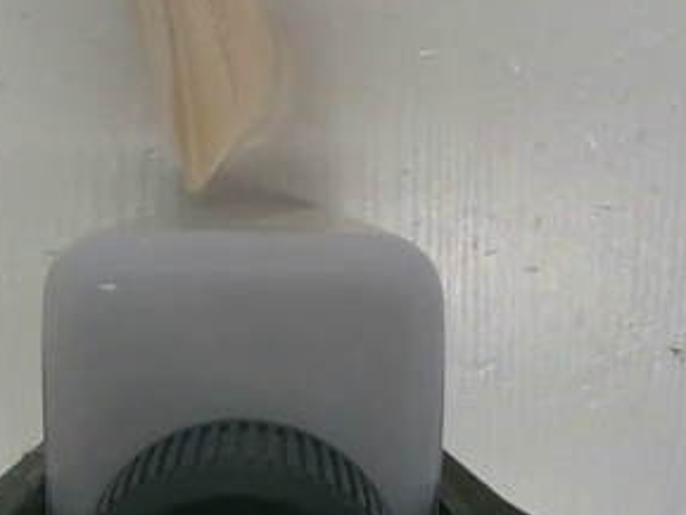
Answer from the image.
> Checking: how far is pixel (525,205) from my camera right now? No need to be exact.
Around 0.26 meters
> Need depth of pixel (608,302) from the camera. No need to be exact.
Around 0.27 meters
> Which of pixel (618,357) and pixel (221,248) is at the greater distance from the camera?
Pixel (618,357)
> Can you tell how far pixel (124,373) is from the camera? No need to be exact.
Around 0.10 meters
> From the camera, how far is pixel (625,131)? No need to be exact.
Around 0.26 meters
> the camera and pixel (445,233) less than 0.1 meters apart?
No
> Q: distance between pixel (124,373) and pixel (445,233)? No need to be exact.
Around 0.17 meters
